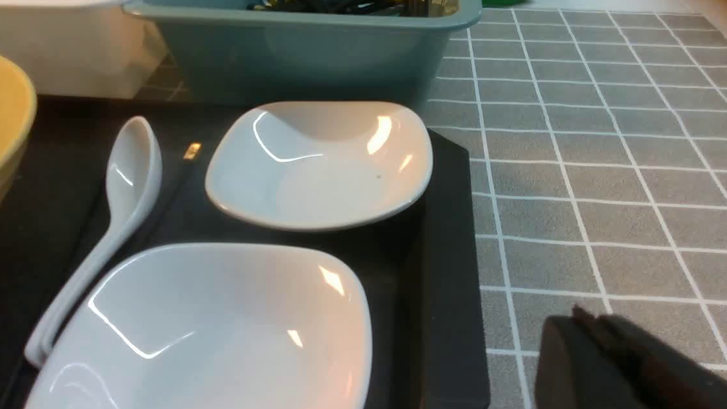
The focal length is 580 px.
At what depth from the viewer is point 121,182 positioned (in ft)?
1.197

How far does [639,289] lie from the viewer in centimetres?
32.8

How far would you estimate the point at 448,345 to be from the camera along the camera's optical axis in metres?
0.255

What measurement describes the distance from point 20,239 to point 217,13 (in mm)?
184

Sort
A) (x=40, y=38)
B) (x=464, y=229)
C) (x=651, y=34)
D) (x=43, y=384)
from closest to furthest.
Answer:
(x=43, y=384) → (x=464, y=229) → (x=40, y=38) → (x=651, y=34)

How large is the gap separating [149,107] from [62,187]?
0.103 metres

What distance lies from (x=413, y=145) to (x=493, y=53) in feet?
0.791

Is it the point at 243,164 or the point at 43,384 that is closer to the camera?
the point at 43,384

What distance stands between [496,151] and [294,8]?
267 mm

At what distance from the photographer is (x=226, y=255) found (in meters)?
0.292

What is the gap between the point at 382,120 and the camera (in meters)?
0.394

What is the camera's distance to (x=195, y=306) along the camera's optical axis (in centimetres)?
28.7

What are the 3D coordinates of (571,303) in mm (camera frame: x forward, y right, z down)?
(319, 114, 54)

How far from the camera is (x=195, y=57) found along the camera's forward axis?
0.420 m

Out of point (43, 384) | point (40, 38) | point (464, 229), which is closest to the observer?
point (43, 384)

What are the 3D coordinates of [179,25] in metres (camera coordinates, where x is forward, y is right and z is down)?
(0.396, -0.123, -0.120)

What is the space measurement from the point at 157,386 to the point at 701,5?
2.275 ft

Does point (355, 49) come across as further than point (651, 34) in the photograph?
No

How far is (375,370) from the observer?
0.276 metres

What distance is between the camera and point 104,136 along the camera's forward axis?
428 millimetres

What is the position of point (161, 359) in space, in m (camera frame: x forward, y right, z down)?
(0.271, -0.093, 0.071)

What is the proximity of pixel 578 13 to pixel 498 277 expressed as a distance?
16.57 inches
